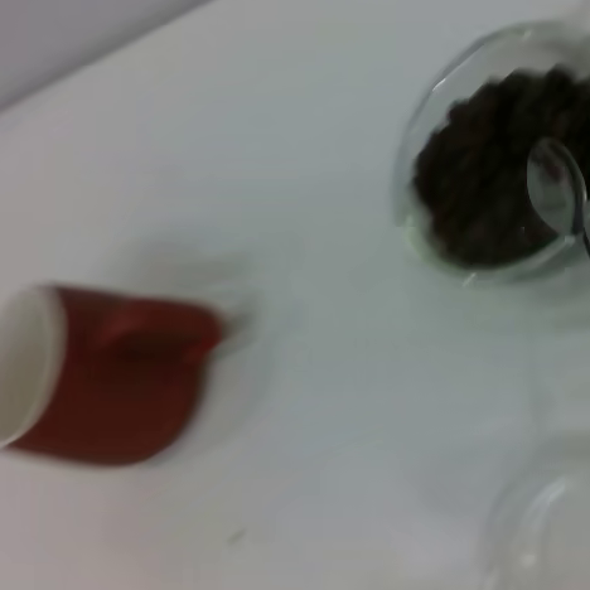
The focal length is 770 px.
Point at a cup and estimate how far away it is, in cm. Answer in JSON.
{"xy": [102, 368], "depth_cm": 36.7}
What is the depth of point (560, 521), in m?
0.290
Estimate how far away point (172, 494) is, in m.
0.412
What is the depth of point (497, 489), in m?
0.308
